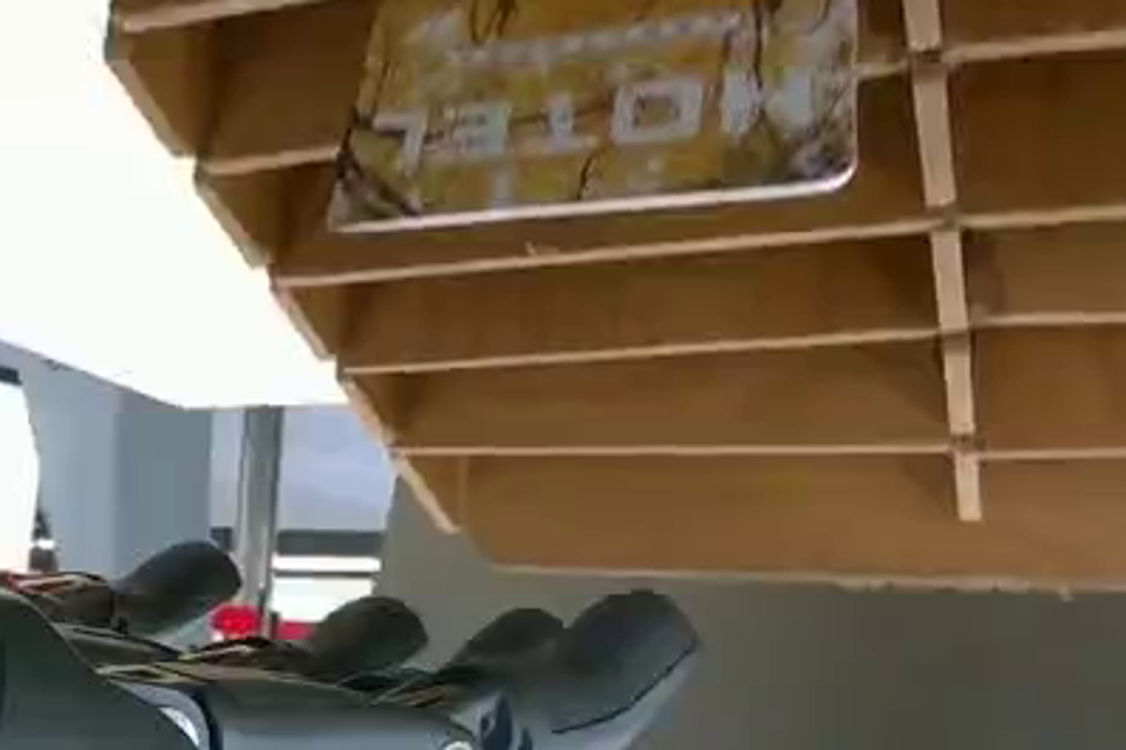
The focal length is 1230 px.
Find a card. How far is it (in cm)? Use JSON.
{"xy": [606, 75], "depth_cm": 12.4}
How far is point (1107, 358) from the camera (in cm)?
18.4
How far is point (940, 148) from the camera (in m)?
0.14
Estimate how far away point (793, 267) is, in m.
0.18
